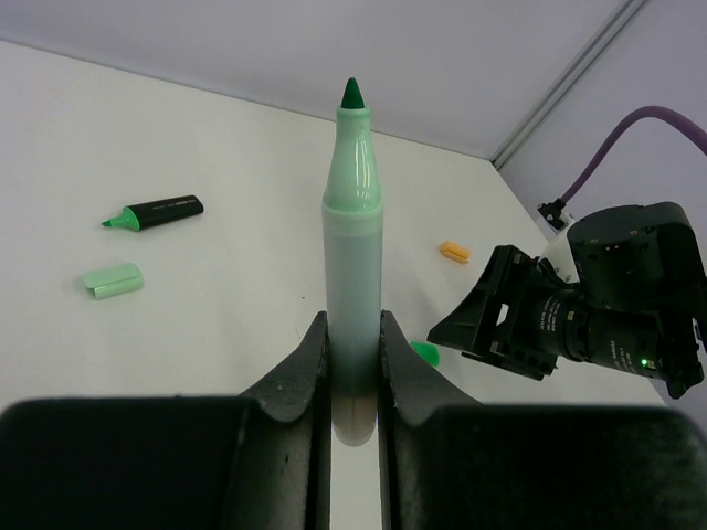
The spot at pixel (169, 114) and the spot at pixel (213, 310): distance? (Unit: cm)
about 29.7cm
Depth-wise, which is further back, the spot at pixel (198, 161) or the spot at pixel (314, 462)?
the spot at pixel (198, 161)
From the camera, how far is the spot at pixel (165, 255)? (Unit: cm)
about 40.5cm
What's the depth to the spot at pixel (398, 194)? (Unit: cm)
about 67.6cm
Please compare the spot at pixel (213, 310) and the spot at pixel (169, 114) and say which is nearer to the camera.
the spot at pixel (213, 310)
